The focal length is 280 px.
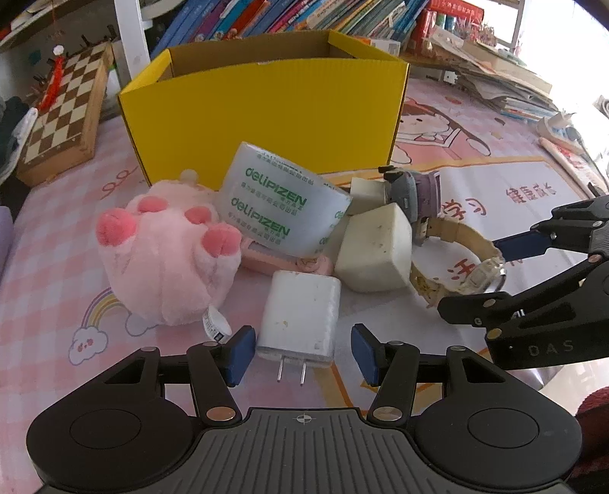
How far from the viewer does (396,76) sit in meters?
0.194

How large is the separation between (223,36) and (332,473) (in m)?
0.640

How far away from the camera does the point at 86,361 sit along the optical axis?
0.154 meters

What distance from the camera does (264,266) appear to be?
0.192 meters

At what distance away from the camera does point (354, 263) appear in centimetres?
17.1

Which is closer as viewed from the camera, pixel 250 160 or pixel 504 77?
pixel 250 160

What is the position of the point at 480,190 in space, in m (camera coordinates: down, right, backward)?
(-0.082, 0.199, -0.271)

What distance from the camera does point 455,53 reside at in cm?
39.0

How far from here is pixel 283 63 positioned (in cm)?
16.9

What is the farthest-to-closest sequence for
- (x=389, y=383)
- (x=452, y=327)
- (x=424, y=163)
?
(x=424, y=163), (x=452, y=327), (x=389, y=383)

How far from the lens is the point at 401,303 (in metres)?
0.189

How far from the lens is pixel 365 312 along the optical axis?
0.186 metres

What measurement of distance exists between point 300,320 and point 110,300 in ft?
0.506

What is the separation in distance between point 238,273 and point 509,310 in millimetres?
173

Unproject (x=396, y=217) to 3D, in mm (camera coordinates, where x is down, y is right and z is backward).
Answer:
(-29, 58, -174)

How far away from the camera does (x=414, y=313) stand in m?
0.185

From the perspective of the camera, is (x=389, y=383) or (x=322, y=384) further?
(x=322, y=384)

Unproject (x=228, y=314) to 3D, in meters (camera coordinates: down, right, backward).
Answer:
(0.035, -0.051, -0.183)

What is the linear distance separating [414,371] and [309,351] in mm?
72

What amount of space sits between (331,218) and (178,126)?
14.2 cm

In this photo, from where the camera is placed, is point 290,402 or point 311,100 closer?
point 290,402

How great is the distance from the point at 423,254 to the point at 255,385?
0.160 metres

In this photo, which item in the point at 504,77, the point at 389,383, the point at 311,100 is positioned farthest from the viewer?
the point at 504,77
